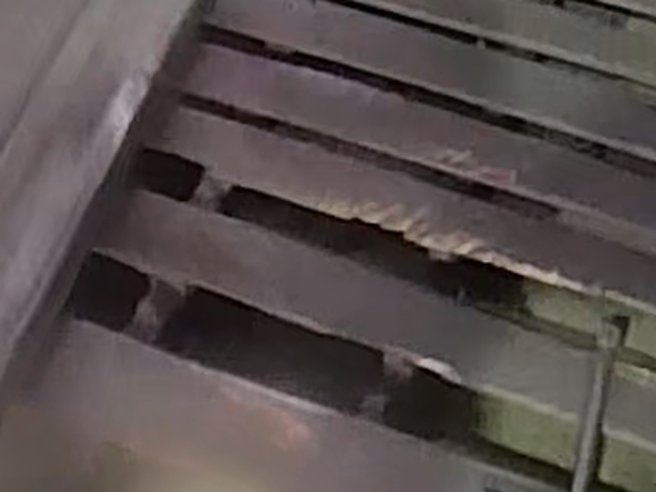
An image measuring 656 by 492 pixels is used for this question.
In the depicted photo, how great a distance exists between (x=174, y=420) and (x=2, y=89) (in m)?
0.415

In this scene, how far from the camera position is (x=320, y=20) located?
1369 millimetres

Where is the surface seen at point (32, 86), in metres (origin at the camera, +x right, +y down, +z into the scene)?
(-0.312, -0.170, 1.299)

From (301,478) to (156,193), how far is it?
1.113 ft

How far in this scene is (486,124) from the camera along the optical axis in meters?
1.282

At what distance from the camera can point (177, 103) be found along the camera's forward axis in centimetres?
131.6

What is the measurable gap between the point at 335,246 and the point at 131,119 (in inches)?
9.83

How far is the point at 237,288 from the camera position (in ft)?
3.976

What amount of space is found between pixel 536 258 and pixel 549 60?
0.253 metres

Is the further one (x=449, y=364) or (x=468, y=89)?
(x=468, y=89)

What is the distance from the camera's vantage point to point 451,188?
125.0 centimetres

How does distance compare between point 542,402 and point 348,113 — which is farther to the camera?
point 348,113

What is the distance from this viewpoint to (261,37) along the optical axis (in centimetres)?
135.8

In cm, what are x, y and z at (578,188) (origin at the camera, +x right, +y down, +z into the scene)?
(25.8, -5.9, 123.7)

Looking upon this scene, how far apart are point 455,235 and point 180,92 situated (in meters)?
0.344

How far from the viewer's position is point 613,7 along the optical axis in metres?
1.350

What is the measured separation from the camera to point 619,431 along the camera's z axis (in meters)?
1.112

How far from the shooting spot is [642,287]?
1.174m

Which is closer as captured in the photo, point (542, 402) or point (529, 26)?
point (542, 402)

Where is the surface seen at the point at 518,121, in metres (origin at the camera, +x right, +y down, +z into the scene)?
(0.204, -0.133, 1.283)

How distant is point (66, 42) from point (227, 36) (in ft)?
0.571
